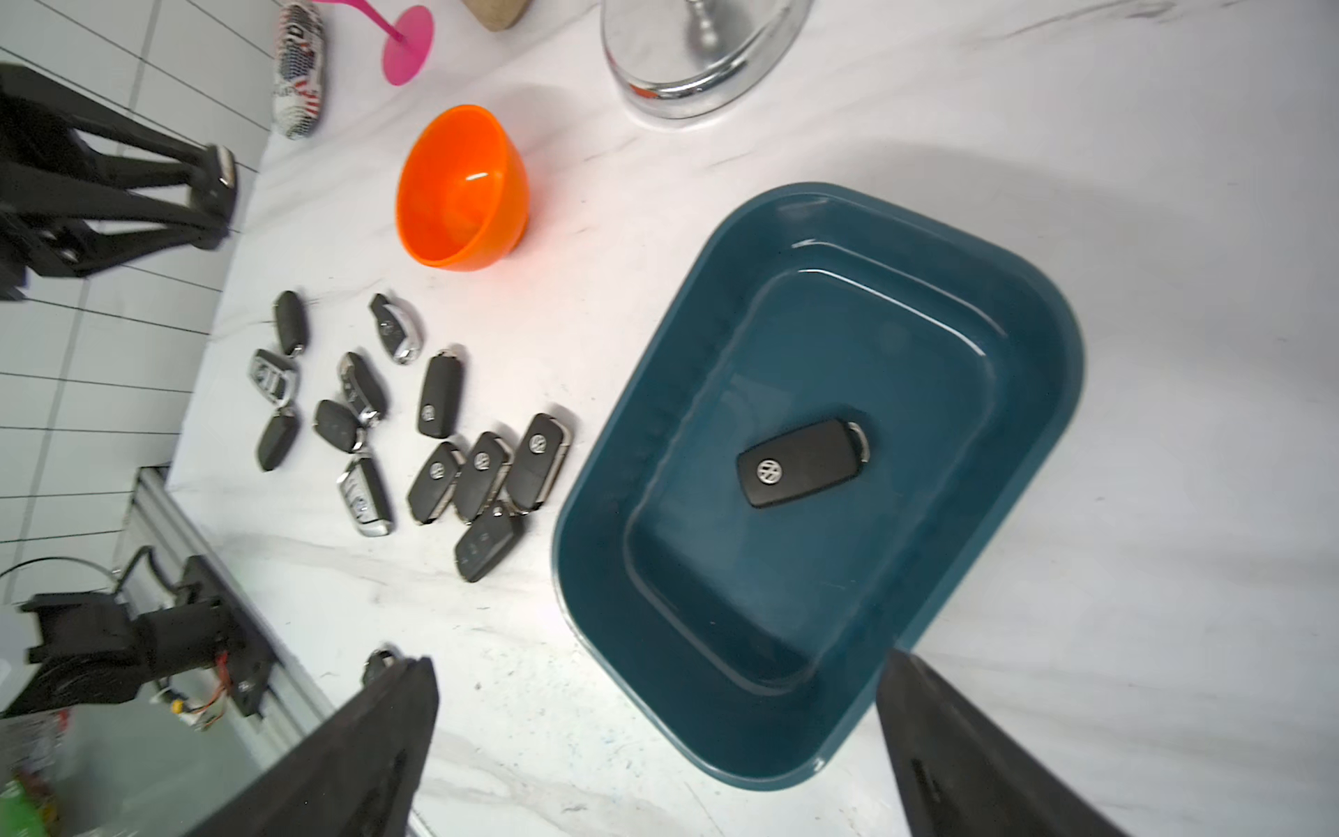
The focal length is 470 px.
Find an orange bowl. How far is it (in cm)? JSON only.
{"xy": [462, 201], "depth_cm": 38.7}
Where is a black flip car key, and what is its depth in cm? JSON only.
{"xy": [434, 483], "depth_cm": 37.9}
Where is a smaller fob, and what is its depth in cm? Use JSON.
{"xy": [490, 538], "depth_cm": 34.6}
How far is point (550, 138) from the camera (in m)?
0.381
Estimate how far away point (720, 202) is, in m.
0.311
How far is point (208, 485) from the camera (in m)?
0.569
